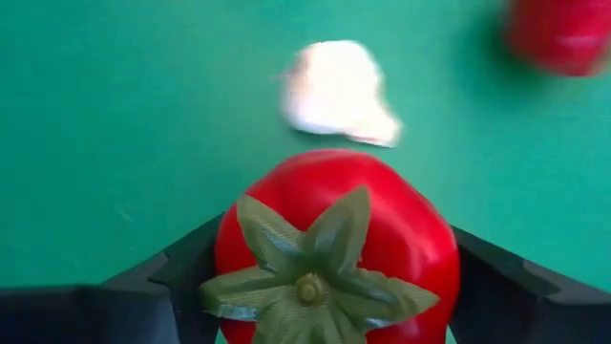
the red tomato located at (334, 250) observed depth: 59 mm.
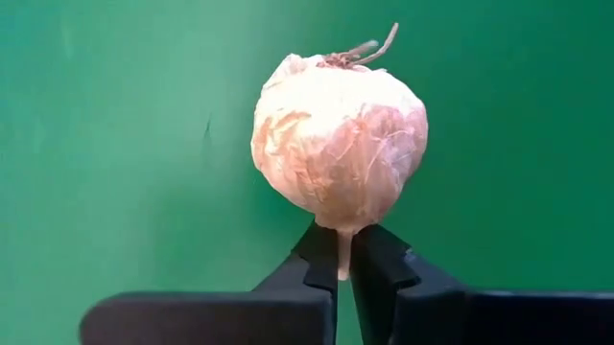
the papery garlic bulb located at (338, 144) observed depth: 78 mm.
